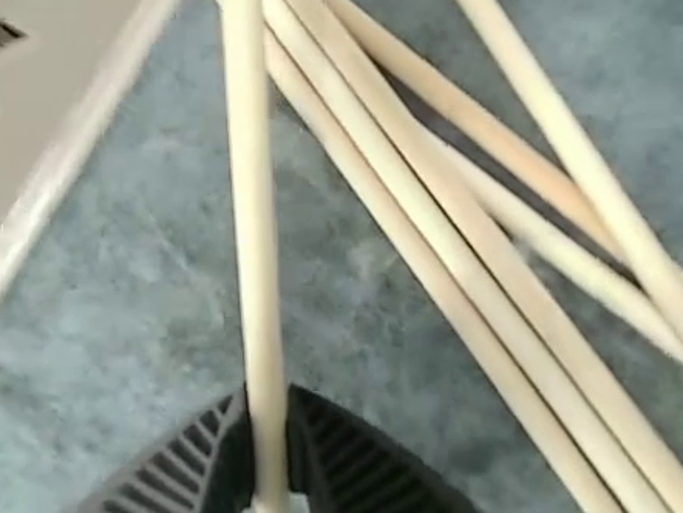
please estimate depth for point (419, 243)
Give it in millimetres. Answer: 136 mm
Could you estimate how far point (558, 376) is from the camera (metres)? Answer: 0.127 m
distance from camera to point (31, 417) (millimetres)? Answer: 161 mm
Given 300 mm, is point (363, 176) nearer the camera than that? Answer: Yes
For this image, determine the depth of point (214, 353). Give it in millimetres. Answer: 150 mm
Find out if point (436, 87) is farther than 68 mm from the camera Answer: Yes
